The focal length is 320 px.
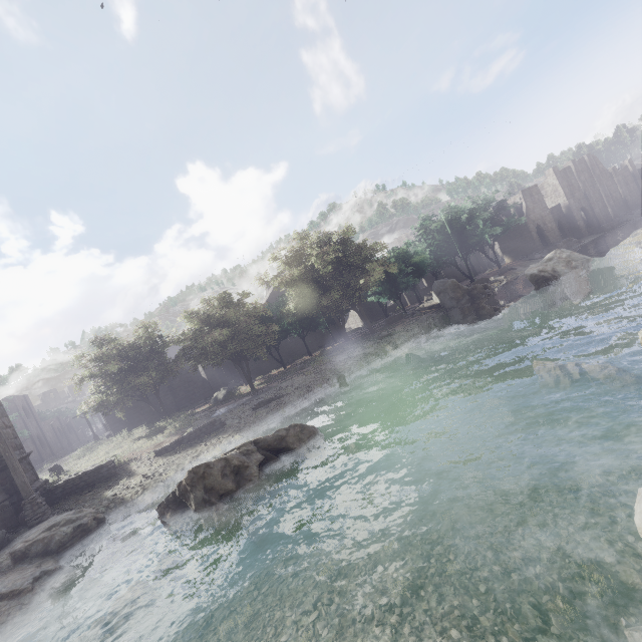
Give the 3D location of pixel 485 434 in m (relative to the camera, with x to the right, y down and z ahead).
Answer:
(5.23, 3.63, 10.23)

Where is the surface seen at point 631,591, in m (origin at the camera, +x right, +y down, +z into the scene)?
(4.72, 4.11, 4.88)

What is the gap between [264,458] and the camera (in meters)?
11.0

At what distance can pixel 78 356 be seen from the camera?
24.6m

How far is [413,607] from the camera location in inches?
215

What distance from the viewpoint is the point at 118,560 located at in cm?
1091

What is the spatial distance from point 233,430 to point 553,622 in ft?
54.0

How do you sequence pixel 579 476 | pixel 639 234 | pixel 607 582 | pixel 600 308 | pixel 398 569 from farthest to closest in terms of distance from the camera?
pixel 639 234, pixel 600 308, pixel 579 476, pixel 398 569, pixel 607 582

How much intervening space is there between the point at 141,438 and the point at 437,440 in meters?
22.0

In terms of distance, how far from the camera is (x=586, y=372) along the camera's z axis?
1020cm

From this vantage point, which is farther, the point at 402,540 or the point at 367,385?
the point at 367,385

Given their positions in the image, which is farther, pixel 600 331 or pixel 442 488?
pixel 600 331

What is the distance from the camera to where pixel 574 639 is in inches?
180

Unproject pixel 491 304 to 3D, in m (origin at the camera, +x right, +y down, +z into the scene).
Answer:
(17.21, -1.68, 32.50)

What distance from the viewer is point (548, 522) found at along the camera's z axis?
6.34m

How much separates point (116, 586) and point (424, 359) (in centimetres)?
1822

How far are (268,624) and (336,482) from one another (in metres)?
5.05

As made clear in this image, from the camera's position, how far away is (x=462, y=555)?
6.25 metres

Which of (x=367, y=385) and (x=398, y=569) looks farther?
(x=367, y=385)

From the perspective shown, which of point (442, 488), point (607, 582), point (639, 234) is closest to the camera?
point (607, 582)

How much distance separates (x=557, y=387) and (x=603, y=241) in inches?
1944

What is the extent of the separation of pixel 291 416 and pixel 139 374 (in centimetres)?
1610

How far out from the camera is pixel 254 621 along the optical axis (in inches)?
255
